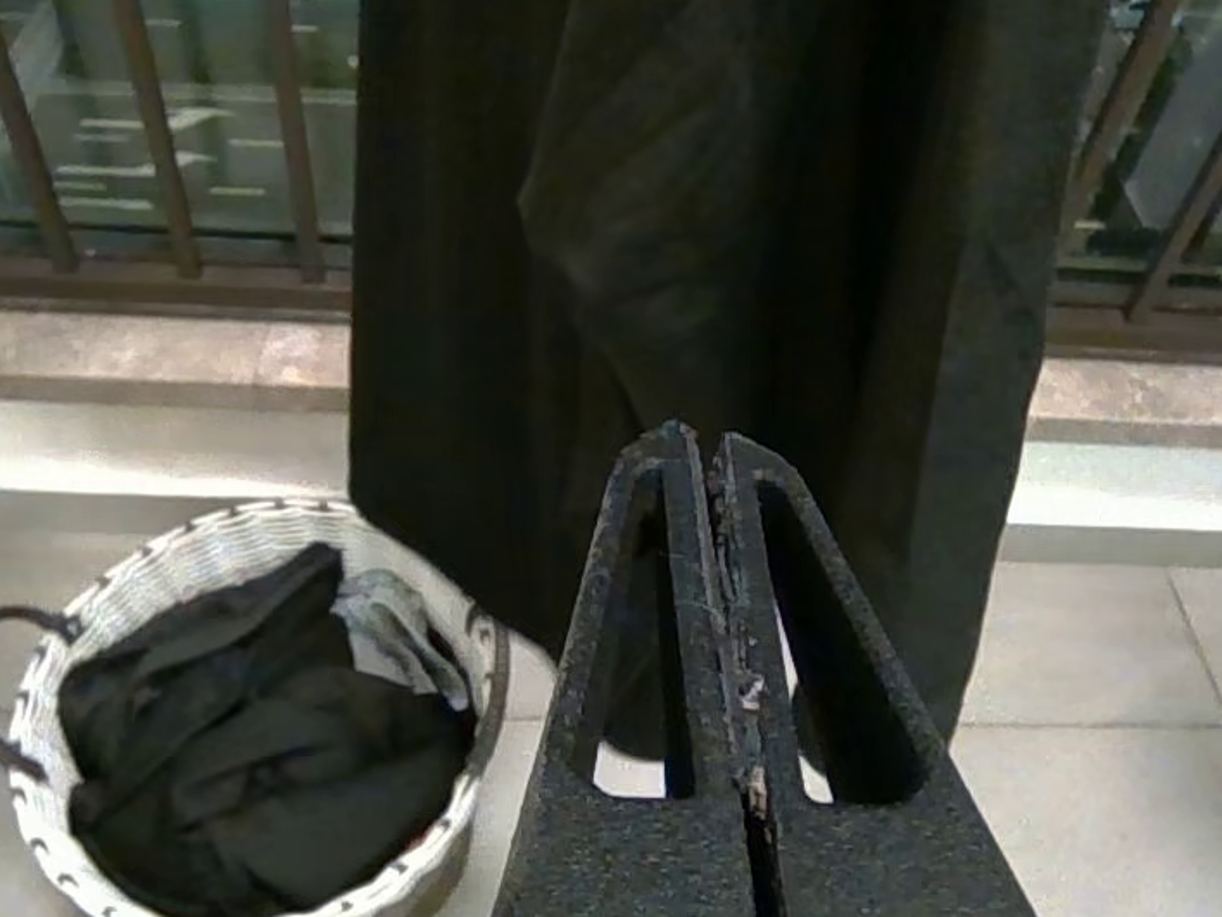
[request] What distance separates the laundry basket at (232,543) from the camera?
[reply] about 963 mm
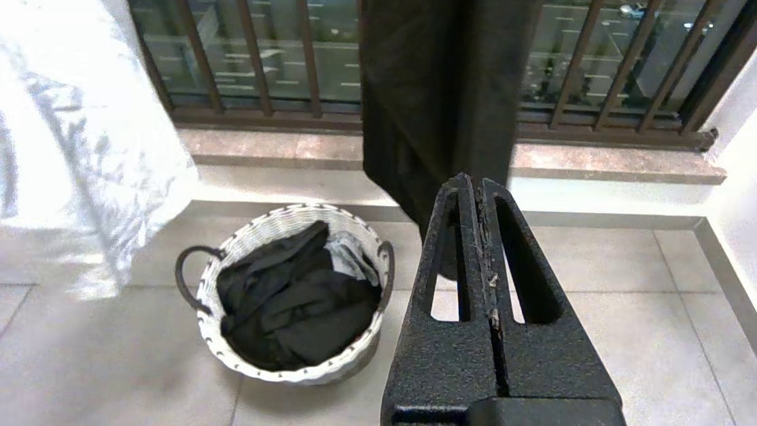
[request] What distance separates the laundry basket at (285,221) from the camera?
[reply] about 961 mm
